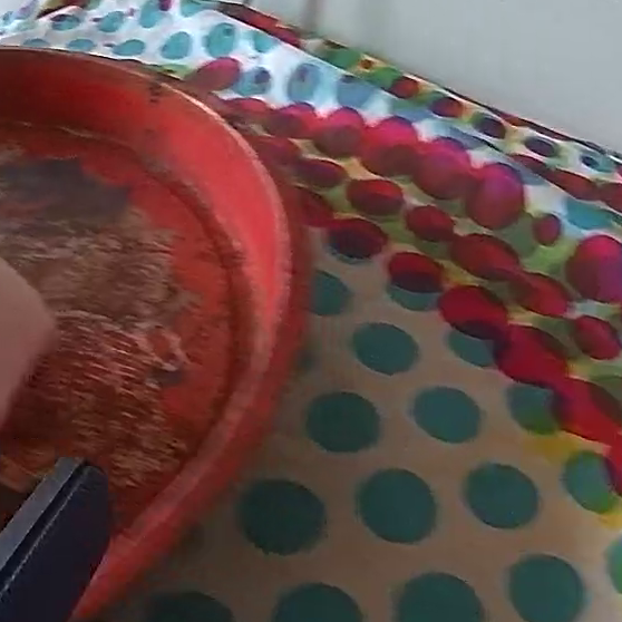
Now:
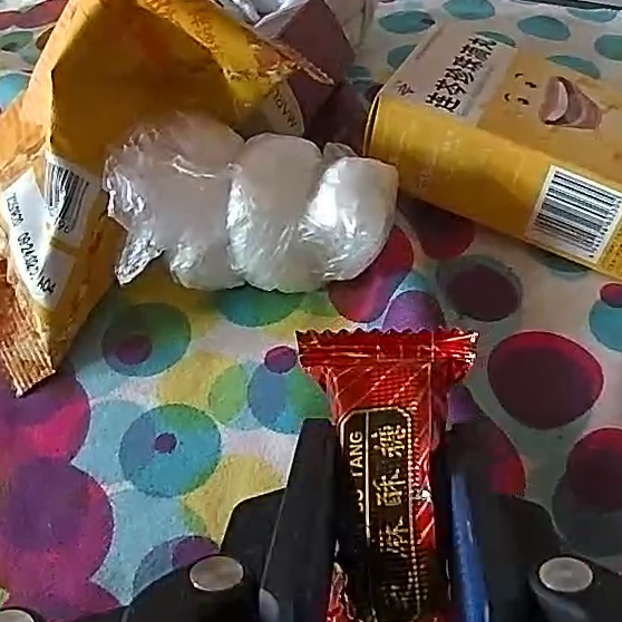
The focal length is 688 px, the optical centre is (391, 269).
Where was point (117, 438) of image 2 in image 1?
out of view
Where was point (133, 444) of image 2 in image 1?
out of view
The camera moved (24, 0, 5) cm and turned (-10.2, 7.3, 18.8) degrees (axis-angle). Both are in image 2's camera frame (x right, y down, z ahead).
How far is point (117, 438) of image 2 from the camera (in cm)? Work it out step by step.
Same point in image 1: out of view, so can't triangulate
Estimated depth ≈ 15.2 cm
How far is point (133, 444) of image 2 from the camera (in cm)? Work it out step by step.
Same point in image 1: out of view, so can't triangulate
Estimated depth ≈ 15.1 cm
